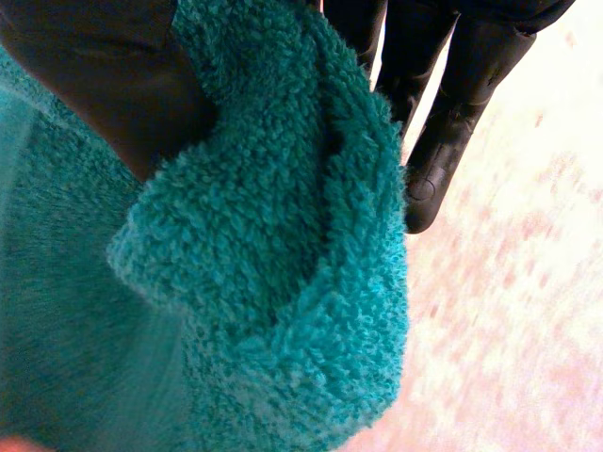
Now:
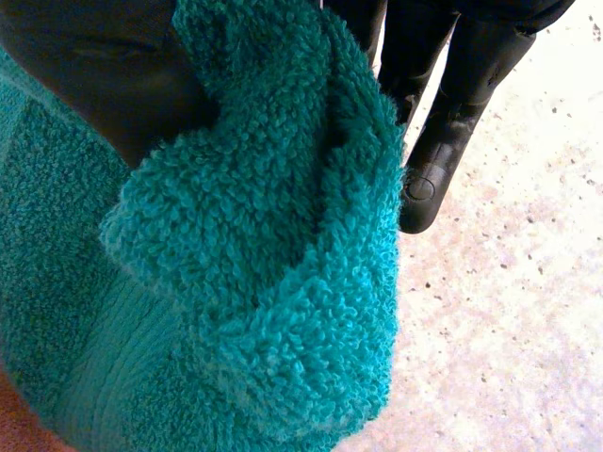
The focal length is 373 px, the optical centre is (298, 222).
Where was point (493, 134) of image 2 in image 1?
[483, 151]
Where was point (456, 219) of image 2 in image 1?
[455, 242]
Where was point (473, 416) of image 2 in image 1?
[491, 437]
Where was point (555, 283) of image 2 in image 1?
[557, 295]
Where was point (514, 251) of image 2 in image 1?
[515, 268]
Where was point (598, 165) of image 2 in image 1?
[587, 172]
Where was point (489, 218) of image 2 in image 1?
[486, 238]
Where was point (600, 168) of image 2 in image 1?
[589, 174]
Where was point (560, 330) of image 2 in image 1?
[568, 341]
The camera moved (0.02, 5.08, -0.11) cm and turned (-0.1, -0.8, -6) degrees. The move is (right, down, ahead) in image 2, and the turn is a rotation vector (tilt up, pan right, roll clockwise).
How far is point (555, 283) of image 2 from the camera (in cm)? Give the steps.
Match in image 1: (557, 295)
Lens distortion: small
With the camera's turn undone = (557, 295) rotated by (0.1, 0.8, 6) degrees = (556, 322)
Shift in y = 322 - 283 = 39 px
Pixels from centre = 322 - 222 = 100 px
Depth = (focal length · move down - pixels from centre · move ahead) / shift = (373 · 5.08 - 100 · (-0.11)) / 39 = (1894.84 - (-11)) / 39 = 1905.84 / 39 = 48.9 cm
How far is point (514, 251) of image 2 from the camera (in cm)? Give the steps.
Match in image 1: (515, 268)
Lens distortion: small
With the camera's turn undone = (515, 268) rotated by (0.1, 0.8, 6) degrees = (516, 291)
Shift in y = 291 - 251 = 40 px
Pixels from centre = 291 - 222 = 69 px
Depth = (focal length · move down - pixels from centre · move ahead) / shift = (373 · 5.08 - 69 · (-0.11)) / 40 = (1894.84 - (-7.59)) / 40 = 1902.43 / 40 = 47.6 cm
